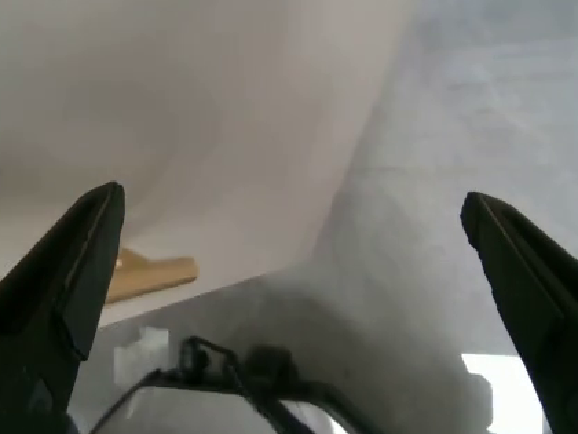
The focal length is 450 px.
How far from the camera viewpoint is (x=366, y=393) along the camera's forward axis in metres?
0.704

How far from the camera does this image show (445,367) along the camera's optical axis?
2.211 feet

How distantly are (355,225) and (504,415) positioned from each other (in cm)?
34.3

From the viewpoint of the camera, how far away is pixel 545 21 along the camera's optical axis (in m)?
0.641

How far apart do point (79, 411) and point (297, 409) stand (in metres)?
0.577

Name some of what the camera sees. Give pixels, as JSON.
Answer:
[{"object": "handle", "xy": [149, 273]}]

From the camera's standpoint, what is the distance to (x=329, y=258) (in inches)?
28.06

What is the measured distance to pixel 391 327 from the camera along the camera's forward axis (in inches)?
27.03

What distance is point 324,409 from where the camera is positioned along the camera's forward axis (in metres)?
0.505

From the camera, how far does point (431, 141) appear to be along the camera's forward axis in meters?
0.680

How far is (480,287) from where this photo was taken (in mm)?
657

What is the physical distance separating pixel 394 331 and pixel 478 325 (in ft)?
0.384

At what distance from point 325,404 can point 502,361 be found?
0.301m

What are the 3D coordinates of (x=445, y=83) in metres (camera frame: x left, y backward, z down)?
(-0.230, -0.677, -0.198)

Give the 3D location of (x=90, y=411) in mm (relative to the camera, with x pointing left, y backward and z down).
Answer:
(384, -847, 375)
